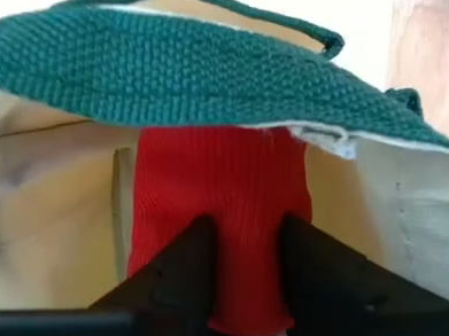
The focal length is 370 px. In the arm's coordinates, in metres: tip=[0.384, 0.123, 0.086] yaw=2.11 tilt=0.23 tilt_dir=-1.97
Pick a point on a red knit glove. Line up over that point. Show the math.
Red knit glove: pixel (222, 171)
Where the gripper would land: (240, 226)
Error right in the image ≈ -0.004 m
Error up in the image ≈ 0.019 m
Image right, in the arm's axes = (cos(yaw), sin(yaw)) = (cos(2.11), sin(2.11)) = (-0.513, 0.858)
Image up, in the arm's axes = (-sin(yaw), cos(yaw)) = (-0.858, -0.513)
Move = error right × image right + error up × image up = -0.004 × (-0.513, 0.858) + 0.019 × (-0.858, -0.513) = (-0.014, -0.013) m
New position = tip + move = (0.384, 0.123) + (-0.014, -0.013) = (0.370, 0.110) m
Distance to move = √((-0.014)² + (-0.013)²) = 0.019 m
Lined up before moving (within 0.02 m)? 0.019 < 0.02, so yes
